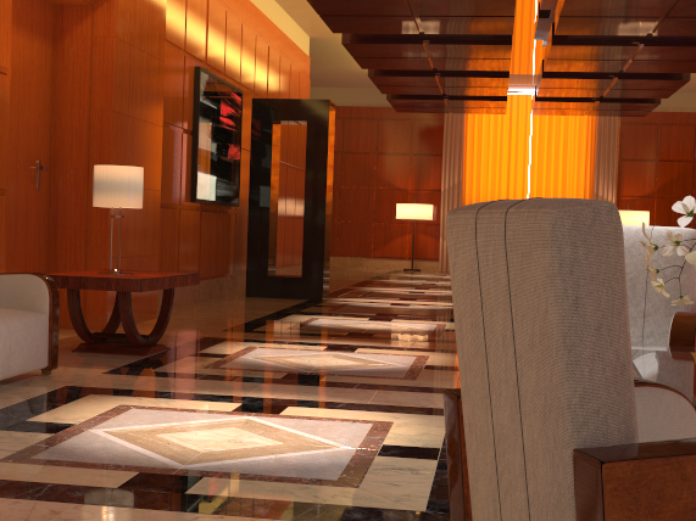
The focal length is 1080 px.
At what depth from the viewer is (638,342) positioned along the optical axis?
4984 millimetres

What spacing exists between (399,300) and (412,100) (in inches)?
259

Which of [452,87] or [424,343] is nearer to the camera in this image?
[424,343]

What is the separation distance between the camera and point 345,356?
25.1ft

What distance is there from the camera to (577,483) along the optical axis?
1.68 m

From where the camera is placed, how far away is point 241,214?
13.9 metres

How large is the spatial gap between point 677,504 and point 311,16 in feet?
51.6

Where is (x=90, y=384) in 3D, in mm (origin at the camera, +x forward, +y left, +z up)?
(5893, 1411, -679)

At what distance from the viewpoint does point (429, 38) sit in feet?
45.1

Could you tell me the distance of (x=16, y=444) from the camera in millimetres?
4242

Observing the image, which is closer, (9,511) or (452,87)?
(9,511)

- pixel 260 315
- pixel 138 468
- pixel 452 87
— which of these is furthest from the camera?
pixel 452 87

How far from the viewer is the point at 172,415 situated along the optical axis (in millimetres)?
5023

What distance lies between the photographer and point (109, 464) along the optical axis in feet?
13.0

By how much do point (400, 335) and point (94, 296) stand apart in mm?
2605

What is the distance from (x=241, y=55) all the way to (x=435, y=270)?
12.1 metres

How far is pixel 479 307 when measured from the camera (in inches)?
80.0

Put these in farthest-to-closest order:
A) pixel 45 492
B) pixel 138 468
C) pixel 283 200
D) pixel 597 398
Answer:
pixel 283 200
pixel 138 468
pixel 45 492
pixel 597 398

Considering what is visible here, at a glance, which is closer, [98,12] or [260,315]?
[98,12]

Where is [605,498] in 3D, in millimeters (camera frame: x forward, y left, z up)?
(1603, -379, -352)

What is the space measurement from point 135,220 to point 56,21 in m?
1.80

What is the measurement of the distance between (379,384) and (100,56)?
4.02m

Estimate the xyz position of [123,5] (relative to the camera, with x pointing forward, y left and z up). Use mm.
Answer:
(8858, 1847, 2102)
